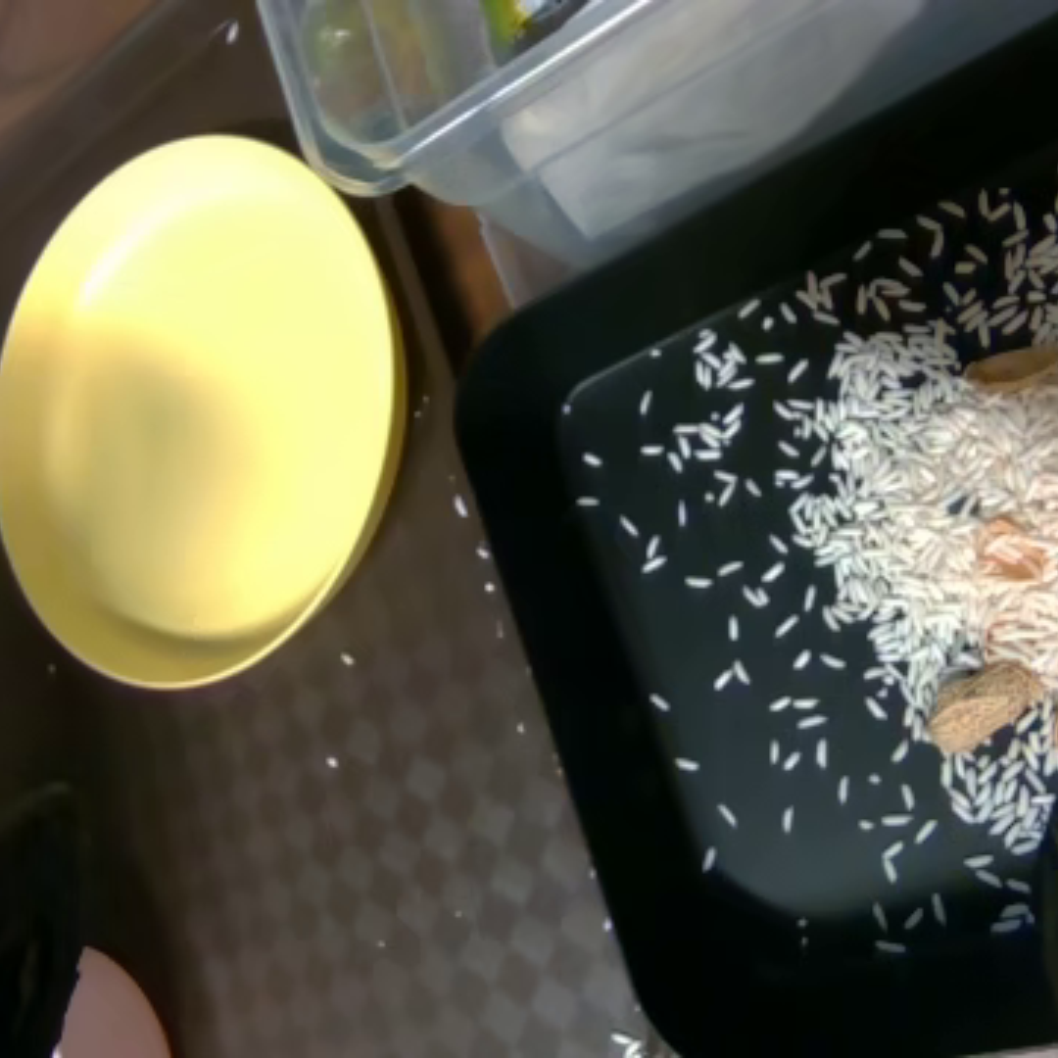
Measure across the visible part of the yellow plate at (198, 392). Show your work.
Actual size ≈ 18.1 cm
Edge pixels: (196, 139), (196, 683)
Size in pixels = 683 - 139 = 544 px
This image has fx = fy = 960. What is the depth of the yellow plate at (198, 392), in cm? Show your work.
Distance from the camera = focal length * actual size / size in pixels = 960 * 18.1 / 544 = 31.9 cm
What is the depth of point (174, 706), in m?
0.335
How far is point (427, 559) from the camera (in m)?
0.290
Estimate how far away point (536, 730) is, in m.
0.270
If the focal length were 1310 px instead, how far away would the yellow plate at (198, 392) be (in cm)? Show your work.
Distance from the camera = focal length * actual size / size in pixels = 1310 * 18.1 / 544 = 43.6 cm
